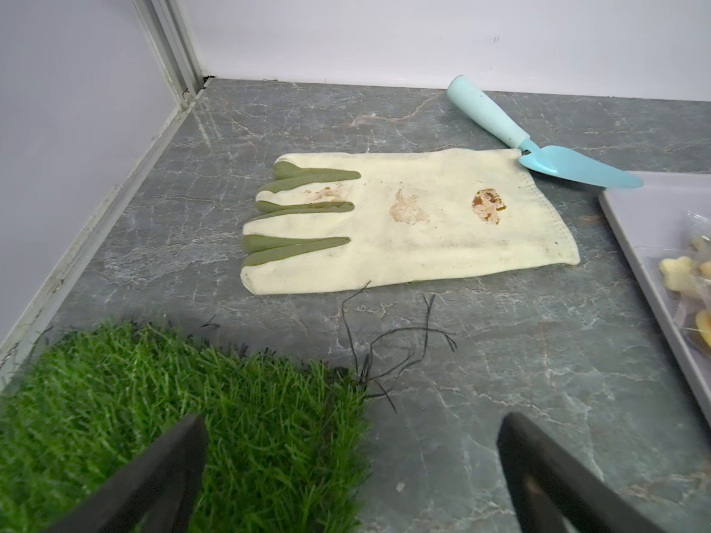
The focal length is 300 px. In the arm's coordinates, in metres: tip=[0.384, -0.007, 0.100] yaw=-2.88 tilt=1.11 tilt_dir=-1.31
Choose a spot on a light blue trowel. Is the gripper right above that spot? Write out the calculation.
Light blue trowel: pixel (564, 161)
Spot straight below the gripper: (347, 455)
Offset right in the image ~ 0.209 m
Offset up in the image ~ 0.228 m
Image right, in the arm's axes = (cos(yaw), sin(yaw)) = (cos(-2.88), sin(-2.88)) = (-0.966, -0.259)
Image up, in the arm's axes = (-sin(yaw), cos(yaw)) = (0.259, -0.966)
Move = offset right * image right + offset up * image up = 0.209 * (-0.966, -0.259) + 0.228 * (0.259, -0.966) = (-0.143, -0.274) m
Goal = tip + move = (0.384, -0.007) + (-0.143, -0.274) = (0.241, -0.281) m
Distance to move = sqrt((-0.143)**2 + (-0.274)**2) = 0.309 m
Lined up (within 0.02 m)? 0.309 >= 0.02, so no
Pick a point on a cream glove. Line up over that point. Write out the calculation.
Cream glove: pixel (401, 216)
Spot straight below the gripper: (347, 455)
Offset right in the image ~ 0.046 m
Offset up in the image ~ 0.162 m
Image right, in the arm's axes = (cos(yaw), sin(yaw)) = (cos(-2.88), sin(-2.88)) = (-0.966, -0.259)
Image up, in the arm's axes = (-sin(yaw), cos(yaw)) = (0.259, -0.966)
Move = offset right * image right + offset up * image up = 0.046 * (-0.966, -0.259) + 0.162 * (0.259, -0.966) = (-0.002, -0.168) m
Goal = tip + move = (0.384, -0.007) + (-0.002, -0.168) = (0.382, -0.175) m
Distance to move = sqrt((-0.002)**2 + (-0.168)**2) = 0.168 m
Lined up before the move (within 0.02 m)? 0.168 >= 0.02, so no
